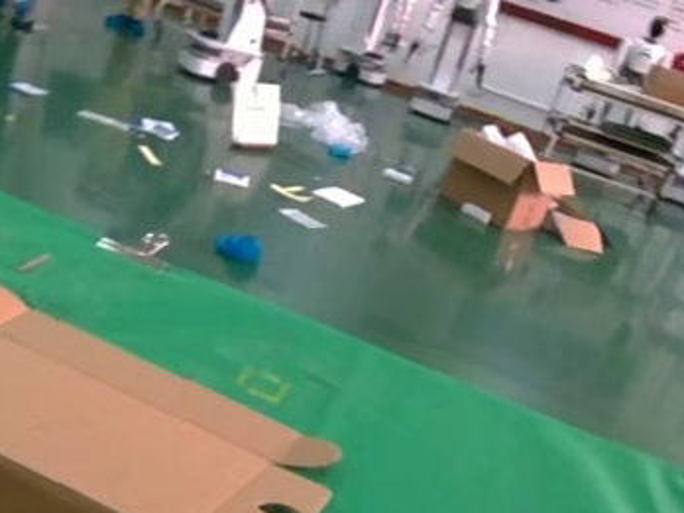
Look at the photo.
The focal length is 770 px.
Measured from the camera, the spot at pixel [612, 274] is 445.3 cm away.
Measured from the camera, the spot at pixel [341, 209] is 383.4 cm away.
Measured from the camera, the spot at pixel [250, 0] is 553.7 cm away.
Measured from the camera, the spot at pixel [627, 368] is 319.7 cm away.
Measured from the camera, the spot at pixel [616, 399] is 286.4 cm away.
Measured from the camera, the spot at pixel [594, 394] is 284.8 cm away.
